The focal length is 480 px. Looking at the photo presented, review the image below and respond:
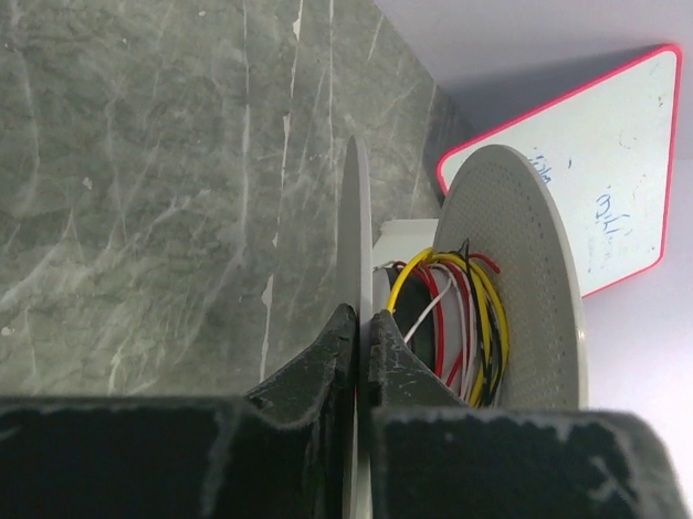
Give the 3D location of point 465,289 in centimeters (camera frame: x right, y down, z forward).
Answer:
(5.0, 1.3, 19.5)

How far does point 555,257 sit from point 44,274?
0.204m

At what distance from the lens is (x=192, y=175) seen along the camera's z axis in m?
0.275

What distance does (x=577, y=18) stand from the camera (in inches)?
17.85

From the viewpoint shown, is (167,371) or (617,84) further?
(617,84)

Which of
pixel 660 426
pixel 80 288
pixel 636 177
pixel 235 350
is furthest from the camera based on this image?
pixel 660 426

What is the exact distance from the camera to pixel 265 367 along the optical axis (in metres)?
0.331

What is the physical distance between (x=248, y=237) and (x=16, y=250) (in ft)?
0.435

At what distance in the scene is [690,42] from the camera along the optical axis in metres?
0.472

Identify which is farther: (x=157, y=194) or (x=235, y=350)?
(x=235, y=350)

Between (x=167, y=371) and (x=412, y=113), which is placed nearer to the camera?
(x=167, y=371)

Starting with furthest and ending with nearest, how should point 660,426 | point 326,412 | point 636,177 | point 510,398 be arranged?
point 660,426 → point 636,177 → point 510,398 → point 326,412

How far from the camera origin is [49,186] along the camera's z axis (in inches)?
8.31

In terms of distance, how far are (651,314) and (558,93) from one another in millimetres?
423

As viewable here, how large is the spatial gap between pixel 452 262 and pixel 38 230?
0.572 feet

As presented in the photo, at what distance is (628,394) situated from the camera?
76.5cm

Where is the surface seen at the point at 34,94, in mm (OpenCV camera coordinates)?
(-127, -68, 205)

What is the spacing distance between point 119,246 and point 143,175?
38 mm

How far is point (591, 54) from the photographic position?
0.512 m

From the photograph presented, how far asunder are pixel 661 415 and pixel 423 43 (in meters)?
0.693

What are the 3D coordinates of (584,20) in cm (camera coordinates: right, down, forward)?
(23.9, -24.1, 45.8)

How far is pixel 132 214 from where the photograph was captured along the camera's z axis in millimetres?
244

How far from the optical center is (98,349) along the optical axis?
0.759 ft
